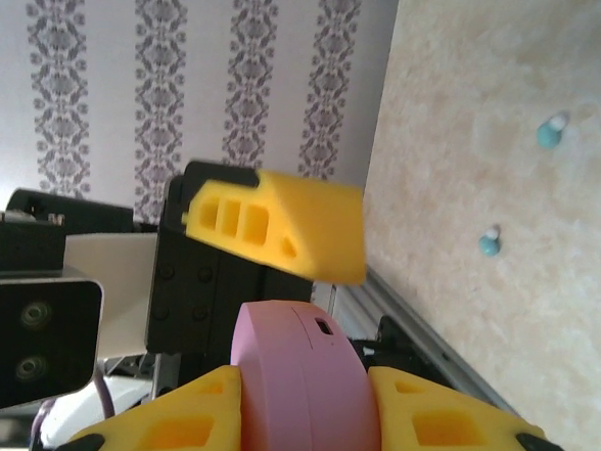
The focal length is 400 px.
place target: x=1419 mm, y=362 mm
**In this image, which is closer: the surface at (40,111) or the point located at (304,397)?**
I'd say the point located at (304,397).

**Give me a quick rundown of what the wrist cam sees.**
Yellow gripper fingers are around a pink object with a small dark slot, with another yellow part and black and white robot hardware nearby. Two small blue-and-white items sit on a mottled beige surface at the right. The wall behind has light wallpaper with grey ornamental stripes.

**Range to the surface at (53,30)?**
Looks like 56.5 centimeters.

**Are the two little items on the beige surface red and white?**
No, they're blue and white.

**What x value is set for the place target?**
The place target's x is 1419 mm.

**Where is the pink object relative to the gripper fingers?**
It is between the two yellow fingers at the bottom of the view.

